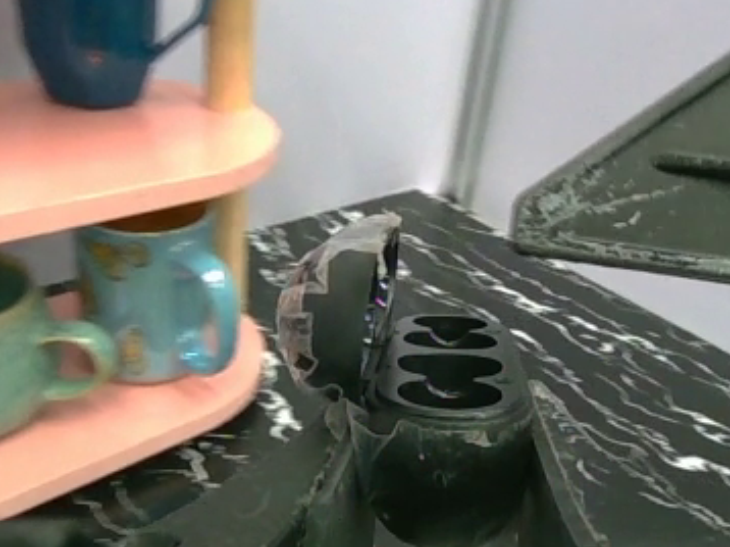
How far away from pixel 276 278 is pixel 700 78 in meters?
0.602

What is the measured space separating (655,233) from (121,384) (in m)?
0.444

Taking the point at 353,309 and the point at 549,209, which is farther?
the point at 549,209

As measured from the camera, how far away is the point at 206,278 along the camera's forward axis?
485 millimetres

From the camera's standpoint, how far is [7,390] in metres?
0.459

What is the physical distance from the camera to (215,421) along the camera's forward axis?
536 mm

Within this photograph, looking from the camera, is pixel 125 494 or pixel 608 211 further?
pixel 125 494

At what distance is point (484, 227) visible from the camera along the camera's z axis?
89.7 cm

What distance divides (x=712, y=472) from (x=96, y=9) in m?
0.514

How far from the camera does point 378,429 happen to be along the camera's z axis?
0.107 meters

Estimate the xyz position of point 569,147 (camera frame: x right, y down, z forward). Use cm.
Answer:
(22.9, -14.0, 87.3)

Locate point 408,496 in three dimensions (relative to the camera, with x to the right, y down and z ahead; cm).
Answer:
(0.6, 3.0, 10.6)

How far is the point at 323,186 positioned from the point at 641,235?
717mm

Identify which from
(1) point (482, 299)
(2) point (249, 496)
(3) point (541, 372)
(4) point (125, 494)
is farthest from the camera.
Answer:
(1) point (482, 299)

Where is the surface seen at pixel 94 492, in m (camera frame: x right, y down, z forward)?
(-0.162, 0.133, 0.496)

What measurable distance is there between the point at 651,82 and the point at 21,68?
0.564 m

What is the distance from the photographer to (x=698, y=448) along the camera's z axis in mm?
588

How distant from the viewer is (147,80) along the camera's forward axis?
1.735 ft

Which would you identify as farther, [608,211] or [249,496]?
[608,211]

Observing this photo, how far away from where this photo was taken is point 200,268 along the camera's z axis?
48.9cm

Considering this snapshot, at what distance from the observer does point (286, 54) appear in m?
0.758

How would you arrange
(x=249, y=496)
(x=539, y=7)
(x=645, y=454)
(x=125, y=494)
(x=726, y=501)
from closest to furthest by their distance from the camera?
(x=249, y=496) < (x=125, y=494) < (x=726, y=501) < (x=645, y=454) < (x=539, y=7)

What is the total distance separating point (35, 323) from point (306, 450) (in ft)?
1.314
